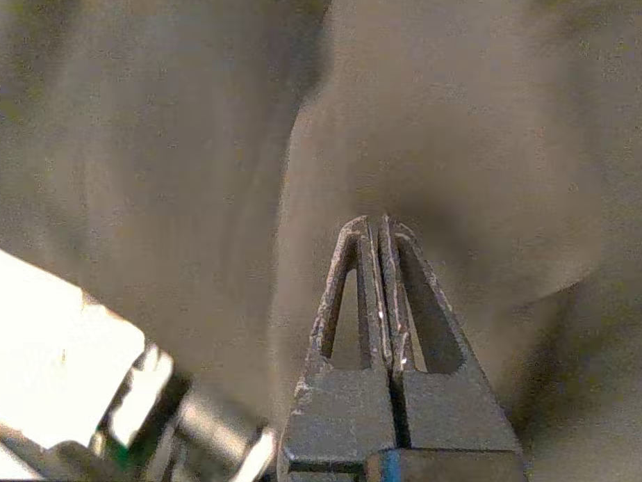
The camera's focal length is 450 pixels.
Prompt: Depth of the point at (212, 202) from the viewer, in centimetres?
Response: 21.6cm

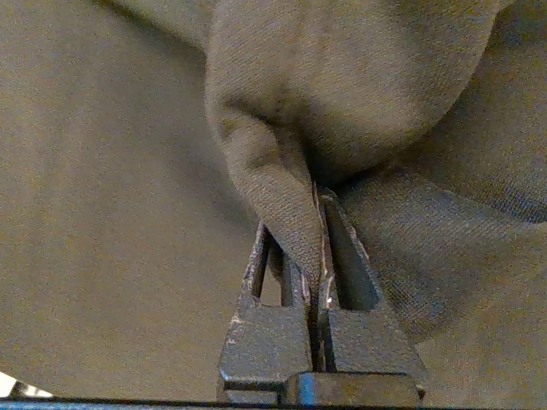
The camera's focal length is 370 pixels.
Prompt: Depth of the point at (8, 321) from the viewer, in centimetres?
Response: 18.6cm

